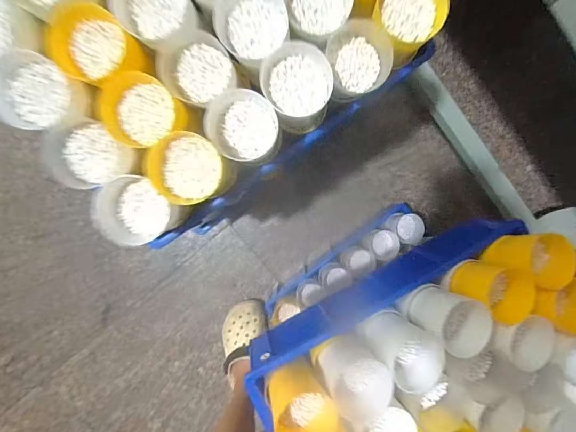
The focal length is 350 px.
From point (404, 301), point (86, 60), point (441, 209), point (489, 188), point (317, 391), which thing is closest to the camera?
point (86, 60)

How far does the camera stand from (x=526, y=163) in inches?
32.59

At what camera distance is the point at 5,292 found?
2.874ft

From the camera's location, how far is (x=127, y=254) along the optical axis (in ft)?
2.844

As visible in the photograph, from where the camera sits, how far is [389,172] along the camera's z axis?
2.773 feet

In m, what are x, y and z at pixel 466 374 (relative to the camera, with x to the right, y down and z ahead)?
(0.214, 0.189, 0.394)

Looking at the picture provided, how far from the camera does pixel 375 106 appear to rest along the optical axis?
81.9 centimetres

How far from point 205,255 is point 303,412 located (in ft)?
1.833

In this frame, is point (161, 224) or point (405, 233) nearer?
point (161, 224)

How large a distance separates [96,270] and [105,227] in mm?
622

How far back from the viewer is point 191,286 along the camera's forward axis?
887mm

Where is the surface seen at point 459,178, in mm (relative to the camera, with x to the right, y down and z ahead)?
(433, -95, 834)

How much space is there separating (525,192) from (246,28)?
0.840 metres

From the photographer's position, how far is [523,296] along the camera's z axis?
0.371m

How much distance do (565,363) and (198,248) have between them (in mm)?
741

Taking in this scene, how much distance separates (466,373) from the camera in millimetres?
394

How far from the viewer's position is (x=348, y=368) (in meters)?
0.388

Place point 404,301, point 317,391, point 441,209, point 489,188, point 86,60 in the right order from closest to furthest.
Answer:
point 86,60
point 317,391
point 404,301
point 489,188
point 441,209

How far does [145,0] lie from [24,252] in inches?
29.84

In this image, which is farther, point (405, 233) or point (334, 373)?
point (405, 233)

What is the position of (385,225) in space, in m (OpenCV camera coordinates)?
(0.213, 0.021, 0.737)

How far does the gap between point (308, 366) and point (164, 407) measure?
2.217 ft

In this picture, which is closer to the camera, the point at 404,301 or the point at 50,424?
the point at 404,301
